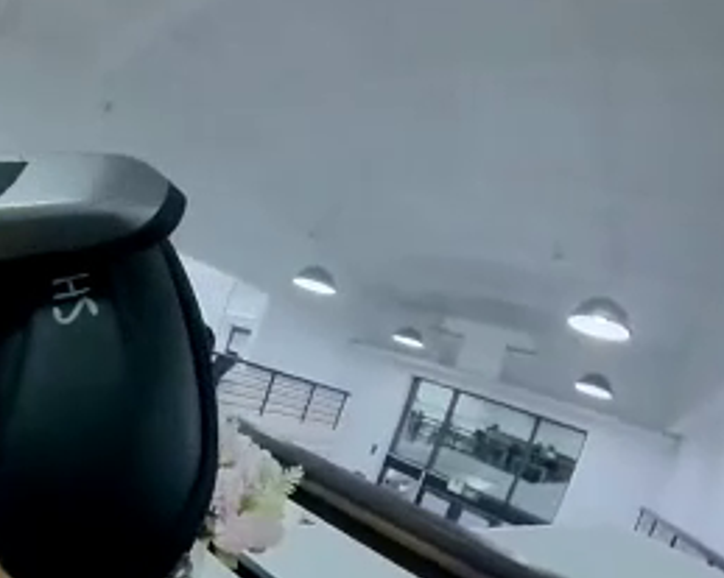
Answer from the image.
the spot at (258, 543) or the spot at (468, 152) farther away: The spot at (468, 152).
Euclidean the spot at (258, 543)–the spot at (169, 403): 0.33 m.
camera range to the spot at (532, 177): 3.75 m.
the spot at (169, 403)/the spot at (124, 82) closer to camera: The spot at (169, 403).
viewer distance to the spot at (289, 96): 3.44 m.
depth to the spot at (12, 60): 2.78 m.
